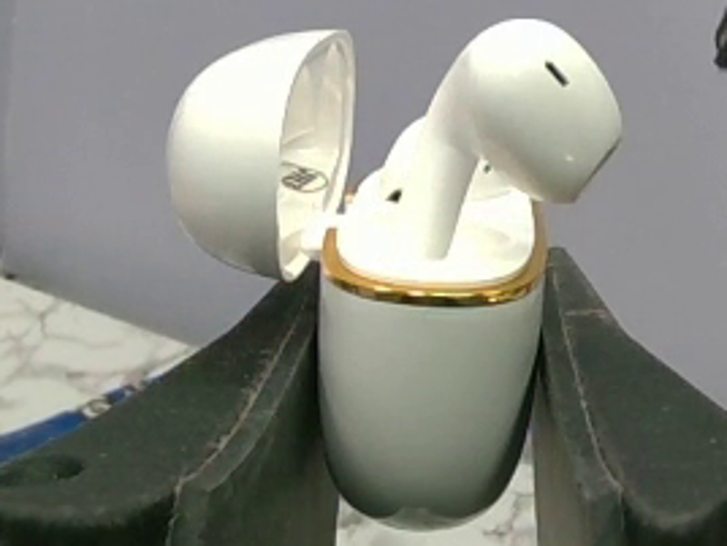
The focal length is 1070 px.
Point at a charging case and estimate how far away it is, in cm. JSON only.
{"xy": [427, 343], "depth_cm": 10.2}
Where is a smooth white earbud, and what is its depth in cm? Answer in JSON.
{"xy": [522, 101], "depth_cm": 10.3}
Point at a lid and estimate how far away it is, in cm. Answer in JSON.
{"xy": [256, 153], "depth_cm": 11.1}
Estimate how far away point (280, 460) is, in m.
0.093
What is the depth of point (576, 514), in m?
0.075
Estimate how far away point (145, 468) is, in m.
0.075
